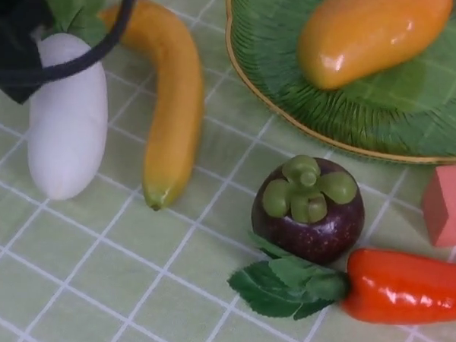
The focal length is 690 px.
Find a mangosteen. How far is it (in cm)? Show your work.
Pixel: (308, 206)
Edge pixels: (263, 183), (361, 232)
Size in the image = sqrt((361 - 263)**2 + (232 - 183)**2) = 110 px
Real size ~ 6.2 cm
Distance = focal length * real size / size in the image = 690 * 6.2 / 110 = 38.9 cm
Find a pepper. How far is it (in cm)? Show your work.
Pixel: (400, 288)
Edge pixels: (418, 324), (424, 257)
Size in the image = sqrt((424 - 418)**2 + (324 - 257)**2) = 67 px
Real size ~ 3.7 cm
Distance = focal length * real size / size in the image = 690 * 3.7 / 67 = 38.1 cm
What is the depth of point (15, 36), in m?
0.327
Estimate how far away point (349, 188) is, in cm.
37.9
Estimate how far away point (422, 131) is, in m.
0.467
